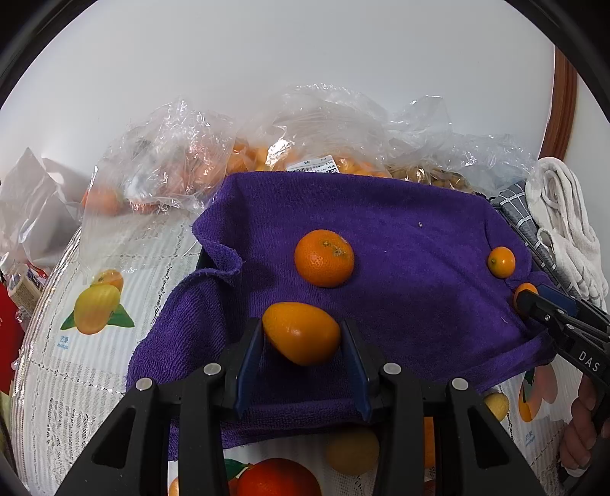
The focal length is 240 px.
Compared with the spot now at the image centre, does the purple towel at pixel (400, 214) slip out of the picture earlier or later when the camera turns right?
Later.
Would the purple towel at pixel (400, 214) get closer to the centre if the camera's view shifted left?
No.
